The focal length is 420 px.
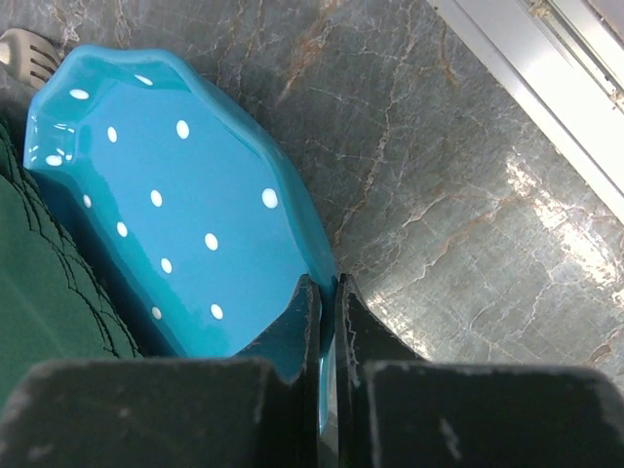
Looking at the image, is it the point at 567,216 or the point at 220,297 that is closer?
the point at 567,216

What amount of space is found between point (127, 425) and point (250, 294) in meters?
0.150

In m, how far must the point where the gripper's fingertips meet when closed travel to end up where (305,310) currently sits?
0.044

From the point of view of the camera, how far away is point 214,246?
183 millimetres

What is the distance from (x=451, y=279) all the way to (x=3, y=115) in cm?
26.0

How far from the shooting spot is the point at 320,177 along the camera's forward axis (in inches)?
7.63

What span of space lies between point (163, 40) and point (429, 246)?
155 millimetres

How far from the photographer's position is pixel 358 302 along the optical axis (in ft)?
0.366

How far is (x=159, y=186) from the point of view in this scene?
0.632 feet

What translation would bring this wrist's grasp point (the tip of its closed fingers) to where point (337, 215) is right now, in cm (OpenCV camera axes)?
(0.6, -2.6, 4.8)

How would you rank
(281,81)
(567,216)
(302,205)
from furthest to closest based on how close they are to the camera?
(281,81) → (567,216) → (302,205)

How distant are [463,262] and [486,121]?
0.201ft

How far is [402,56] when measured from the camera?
6.50 inches

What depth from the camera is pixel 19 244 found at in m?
0.243

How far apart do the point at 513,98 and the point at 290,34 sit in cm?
9.4

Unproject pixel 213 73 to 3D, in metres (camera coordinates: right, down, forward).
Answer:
(-0.045, -0.073, 0.195)

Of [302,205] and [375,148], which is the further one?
[375,148]

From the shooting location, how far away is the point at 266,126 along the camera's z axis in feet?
0.638

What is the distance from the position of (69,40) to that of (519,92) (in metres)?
0.212

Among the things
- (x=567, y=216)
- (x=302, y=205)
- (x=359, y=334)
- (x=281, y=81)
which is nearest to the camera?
(x=359, y=334)

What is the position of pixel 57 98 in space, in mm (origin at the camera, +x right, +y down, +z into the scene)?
(-113, -60, 193)

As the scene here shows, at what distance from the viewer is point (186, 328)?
218mm

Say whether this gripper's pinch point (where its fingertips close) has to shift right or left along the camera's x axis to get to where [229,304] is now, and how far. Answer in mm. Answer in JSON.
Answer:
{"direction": "left", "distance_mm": 43}

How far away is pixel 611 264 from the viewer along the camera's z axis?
163 mm

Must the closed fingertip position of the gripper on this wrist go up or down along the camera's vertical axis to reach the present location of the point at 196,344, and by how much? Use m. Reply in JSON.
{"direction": "down", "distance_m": 0.039}

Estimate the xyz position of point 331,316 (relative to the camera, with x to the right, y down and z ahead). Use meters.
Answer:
(0.005, 0.020, 0.102)

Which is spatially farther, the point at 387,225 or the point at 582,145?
the point at 387,225
